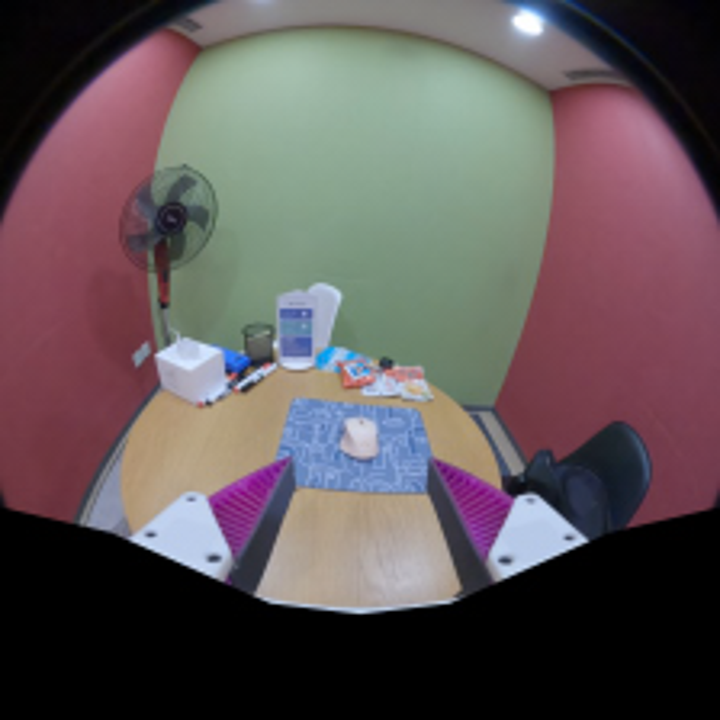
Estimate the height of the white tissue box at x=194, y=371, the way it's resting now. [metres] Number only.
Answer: 0.123
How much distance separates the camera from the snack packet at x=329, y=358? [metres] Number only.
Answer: 0.836
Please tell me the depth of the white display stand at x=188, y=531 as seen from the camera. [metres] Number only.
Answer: 0.068
